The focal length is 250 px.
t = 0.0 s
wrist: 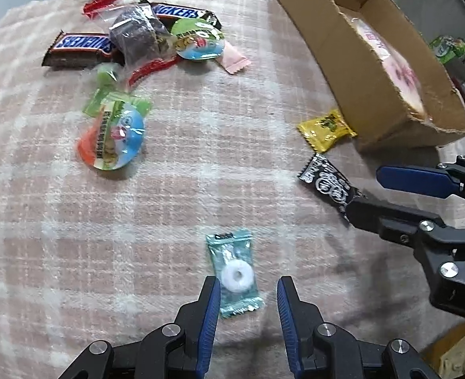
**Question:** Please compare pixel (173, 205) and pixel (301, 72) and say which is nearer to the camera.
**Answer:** Looks like pixel (173, 205).

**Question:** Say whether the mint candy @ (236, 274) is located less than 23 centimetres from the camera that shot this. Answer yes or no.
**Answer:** Yes.

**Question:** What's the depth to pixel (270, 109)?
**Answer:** 17.6 centimetres, roughly.

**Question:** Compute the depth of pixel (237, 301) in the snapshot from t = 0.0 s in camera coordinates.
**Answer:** Maybe 12.6 centimetres.

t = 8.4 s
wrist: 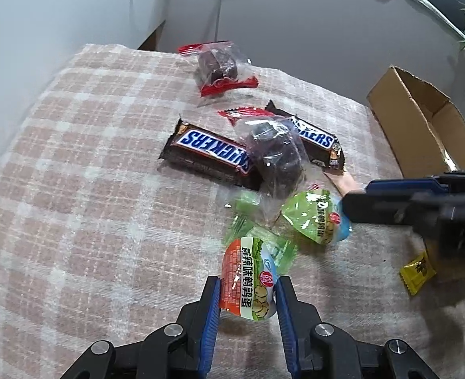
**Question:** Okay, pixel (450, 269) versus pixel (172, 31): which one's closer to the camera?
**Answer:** Pixel (450, 269) sits closer.

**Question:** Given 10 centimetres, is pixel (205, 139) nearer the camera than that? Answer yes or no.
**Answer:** No.

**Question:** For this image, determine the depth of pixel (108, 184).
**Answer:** About 15.8 centimetres from the camera.

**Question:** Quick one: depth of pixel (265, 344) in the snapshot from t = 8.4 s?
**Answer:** It's 12.5 centimetres away.

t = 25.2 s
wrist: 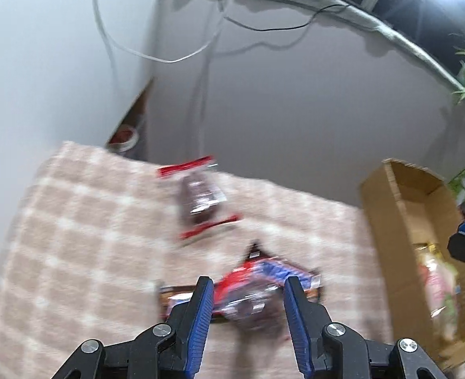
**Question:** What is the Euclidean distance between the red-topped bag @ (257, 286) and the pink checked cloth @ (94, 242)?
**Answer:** Roughly 14.5 centimetres in a straight line.

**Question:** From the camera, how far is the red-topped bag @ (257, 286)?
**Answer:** About 16.7 centimetres.

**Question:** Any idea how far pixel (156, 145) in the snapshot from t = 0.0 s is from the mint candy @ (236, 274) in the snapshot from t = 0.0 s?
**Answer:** approx 9.1 centimetres

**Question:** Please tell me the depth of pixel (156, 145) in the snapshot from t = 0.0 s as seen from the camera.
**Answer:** It's roughly 14.9 centimetres from the lens.

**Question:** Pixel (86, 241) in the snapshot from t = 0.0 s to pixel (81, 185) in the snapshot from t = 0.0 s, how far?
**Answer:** Around 3.3 centimetres.

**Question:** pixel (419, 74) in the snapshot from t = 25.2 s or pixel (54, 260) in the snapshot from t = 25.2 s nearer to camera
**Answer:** I'd say pixel (54, 260) in the snapshot from t = 25.2 s.

